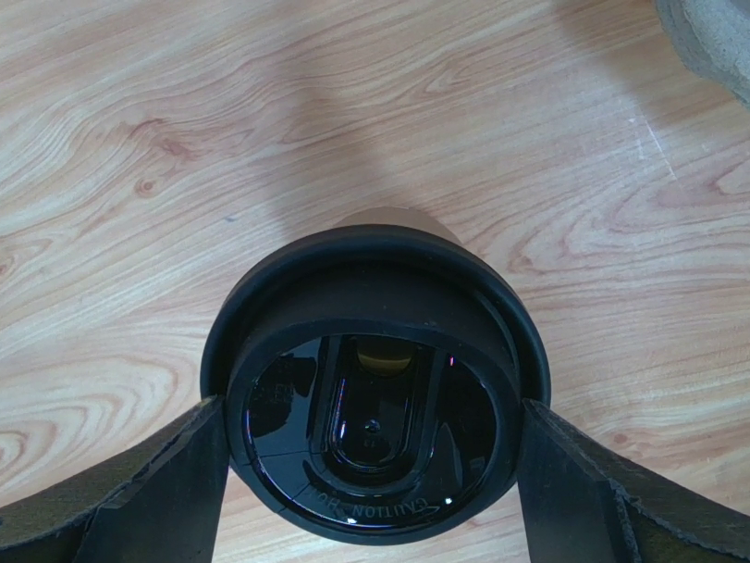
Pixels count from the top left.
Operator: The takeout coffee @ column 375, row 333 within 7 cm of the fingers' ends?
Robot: Yes
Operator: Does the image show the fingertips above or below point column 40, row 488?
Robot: Above
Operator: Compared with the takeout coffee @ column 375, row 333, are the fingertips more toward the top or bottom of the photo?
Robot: Bottom
